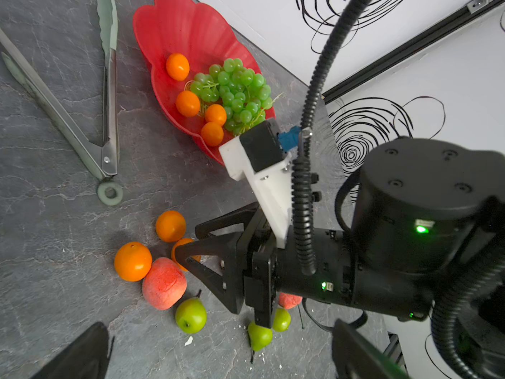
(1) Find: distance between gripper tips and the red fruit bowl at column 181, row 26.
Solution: 0.384 m
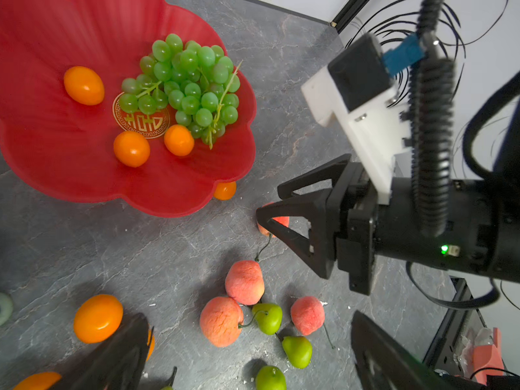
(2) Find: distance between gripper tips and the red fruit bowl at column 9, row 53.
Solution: 0.277 m
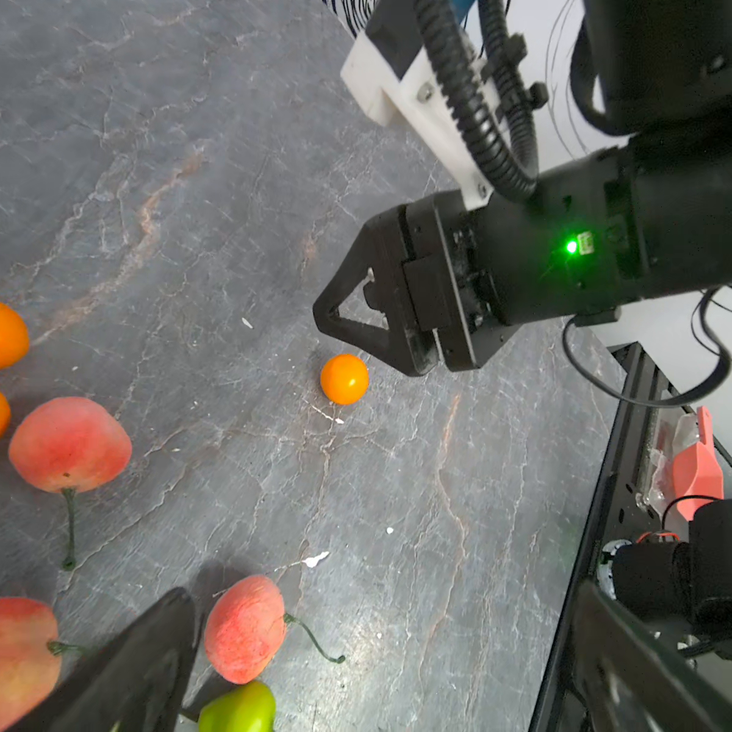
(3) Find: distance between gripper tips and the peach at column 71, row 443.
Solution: 0.159 m
